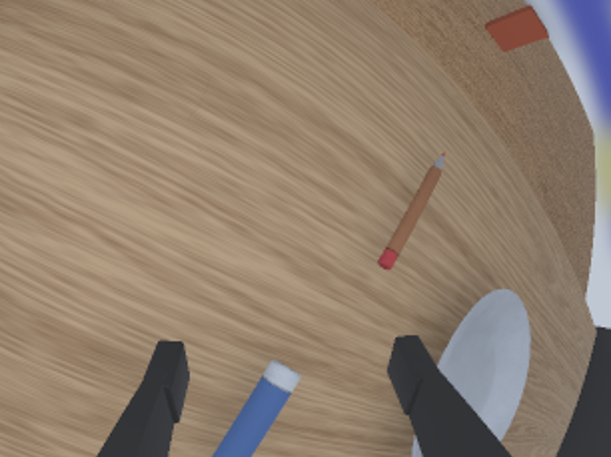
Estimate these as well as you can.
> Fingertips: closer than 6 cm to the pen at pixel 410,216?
no
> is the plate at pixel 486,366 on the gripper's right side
yes
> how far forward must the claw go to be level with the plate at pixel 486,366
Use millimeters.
74 mm
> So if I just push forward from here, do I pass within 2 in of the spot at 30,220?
no
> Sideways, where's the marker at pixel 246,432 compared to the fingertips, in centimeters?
left: 1.8 cm
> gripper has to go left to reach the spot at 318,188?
no
